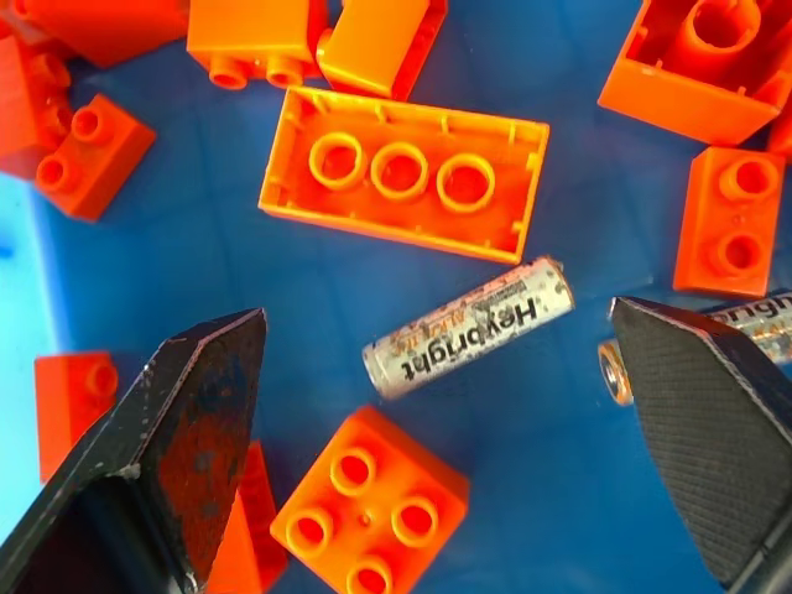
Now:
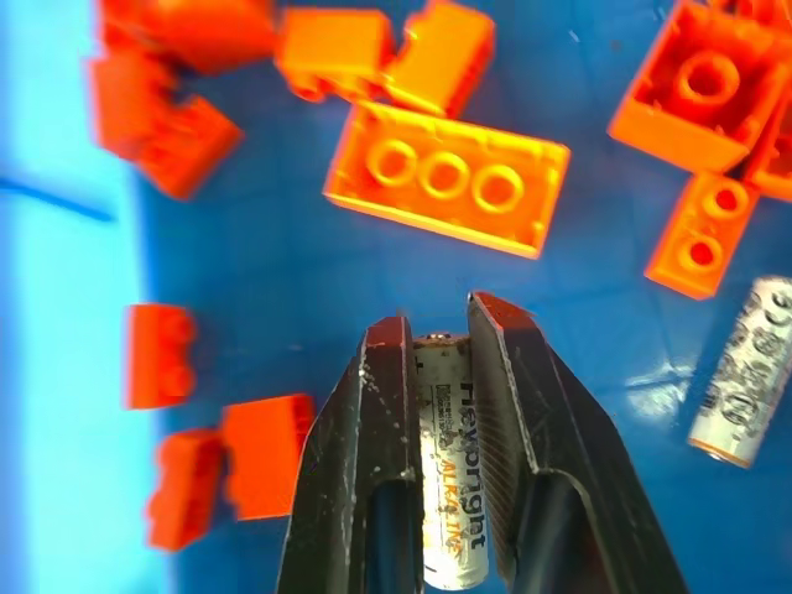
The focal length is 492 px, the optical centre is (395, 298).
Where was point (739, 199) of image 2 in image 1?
[767, 176]
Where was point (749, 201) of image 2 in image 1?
[778, 176]
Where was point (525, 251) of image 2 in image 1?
[504, 259]
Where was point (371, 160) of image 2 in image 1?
[311, 159]
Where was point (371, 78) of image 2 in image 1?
[303, 57]
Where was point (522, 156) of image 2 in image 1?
[492, 139]
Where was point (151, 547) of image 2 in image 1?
out of view
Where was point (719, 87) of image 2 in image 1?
[734, 33]
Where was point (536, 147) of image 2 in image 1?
[508, 127]
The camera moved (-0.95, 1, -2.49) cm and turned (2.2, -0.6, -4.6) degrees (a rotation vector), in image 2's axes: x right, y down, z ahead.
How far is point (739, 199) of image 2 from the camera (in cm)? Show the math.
Match in image 1: (767, 176)
Lens distortion: small
Without the rotation = (767, 176) rotated by (-2.2, 0.6, 4.6) degrees = (780, 225)
Shift in x = 780 - 739 = 41 px
Pixels from centre = 780 - 395 = 385 px
Depth = (focal length * move right - pixels from centre * move ahead) / shift = (492 * (-0.95) - 385 * (-2.49)) / 41 = (-467.4 - (-958.65)) / 41 = 491.25 / 41 = 12.0 cm
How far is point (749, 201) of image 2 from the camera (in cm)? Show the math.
Match in image 1: (778, 176)
Lens distortion: small
Without the rotation = (778, 176) rotated by (-2.2, 0.6, 4.6) degrees = (791, 226)
Shift in x = 791 - 749 = 42 px
Pixels from centre = 791 - 395 = 396 px
Depth = (focal length * move right - pixels from centre * move ahead) / shift = (492 * (-0.95) - 396 * (-2.49)) / 42 = (-467.4 - (-986.04)) / 42 = 518.64 / 42 = 12.3 cm
